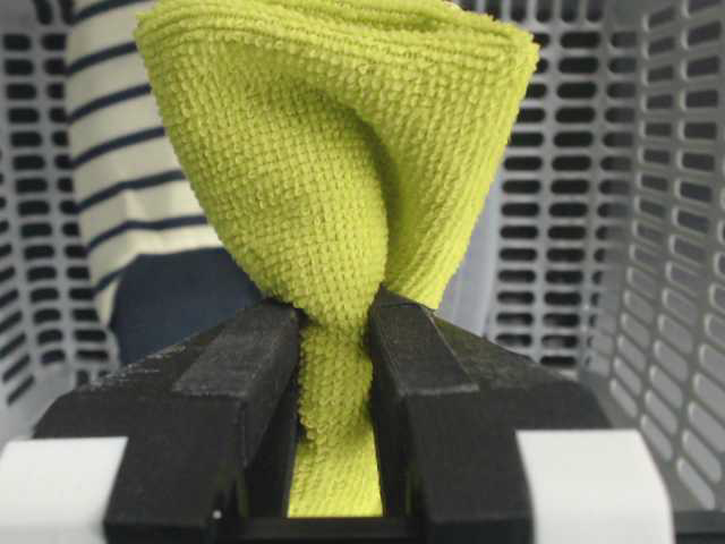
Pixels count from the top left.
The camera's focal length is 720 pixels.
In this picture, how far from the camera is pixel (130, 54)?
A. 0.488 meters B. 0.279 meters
B
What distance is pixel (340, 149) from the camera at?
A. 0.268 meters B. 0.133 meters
B
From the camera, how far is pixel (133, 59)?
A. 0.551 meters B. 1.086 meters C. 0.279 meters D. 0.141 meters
C
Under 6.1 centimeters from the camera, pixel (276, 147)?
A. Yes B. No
B
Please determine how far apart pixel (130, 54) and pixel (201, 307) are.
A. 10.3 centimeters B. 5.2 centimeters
A
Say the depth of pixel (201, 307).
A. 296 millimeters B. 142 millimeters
A
